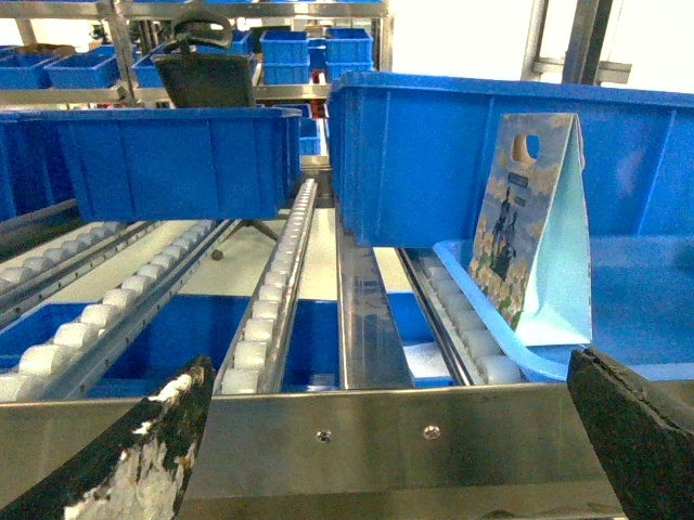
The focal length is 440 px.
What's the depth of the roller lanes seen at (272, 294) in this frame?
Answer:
40.9 cm
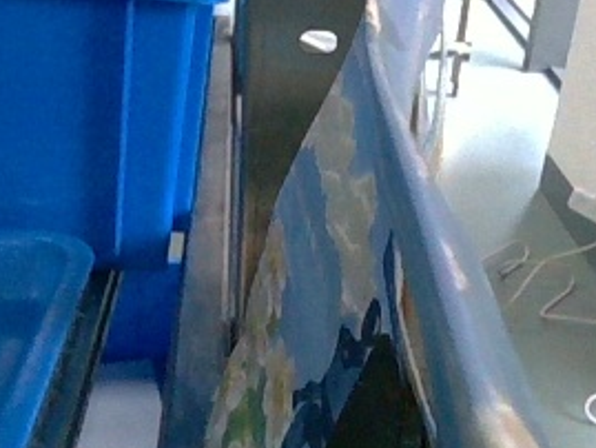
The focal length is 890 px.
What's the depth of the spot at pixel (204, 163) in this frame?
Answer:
54.9 cm
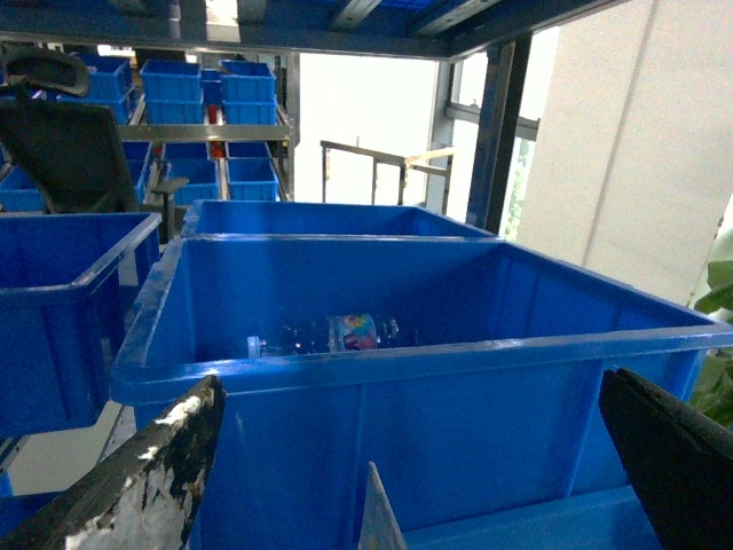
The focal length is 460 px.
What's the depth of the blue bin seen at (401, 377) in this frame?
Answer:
28.7 cm
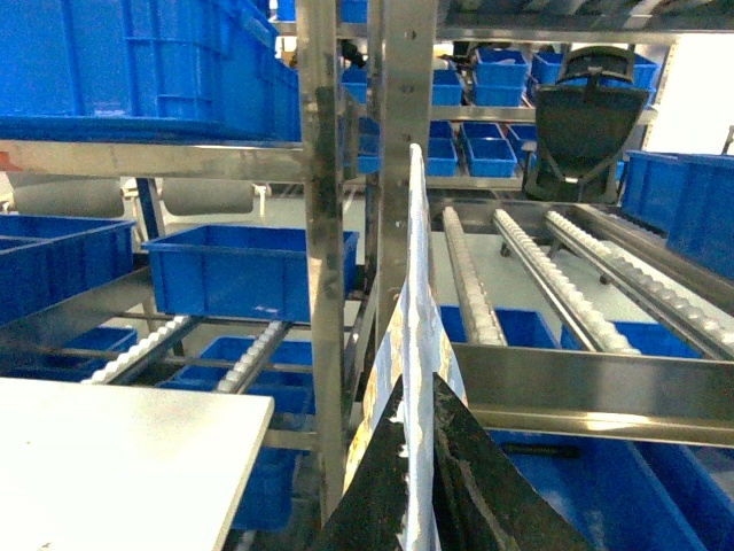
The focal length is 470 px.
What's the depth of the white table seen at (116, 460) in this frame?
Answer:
55.0 cm
